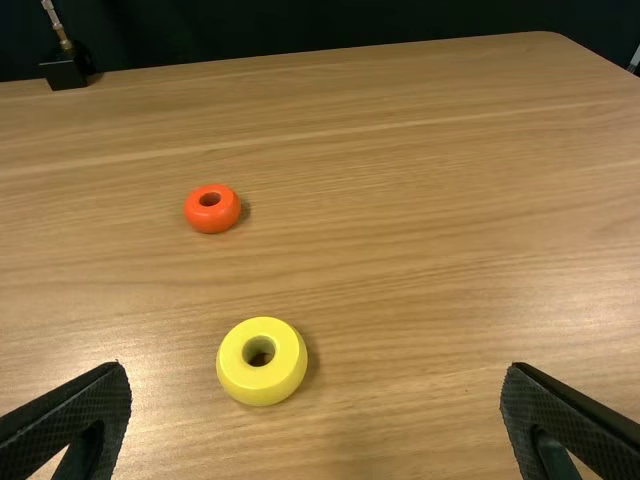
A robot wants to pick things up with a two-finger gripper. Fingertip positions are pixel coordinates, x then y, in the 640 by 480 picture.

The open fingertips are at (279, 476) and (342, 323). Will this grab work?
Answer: No

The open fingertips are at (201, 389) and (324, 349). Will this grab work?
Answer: Yes

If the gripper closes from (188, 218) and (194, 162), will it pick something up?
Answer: No

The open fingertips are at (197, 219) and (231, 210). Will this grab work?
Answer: No

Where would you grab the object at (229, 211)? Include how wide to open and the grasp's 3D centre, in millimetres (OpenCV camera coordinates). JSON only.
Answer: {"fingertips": [[173, 225], [253, 204]], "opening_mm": 65, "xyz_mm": [-79, -22, 310]}

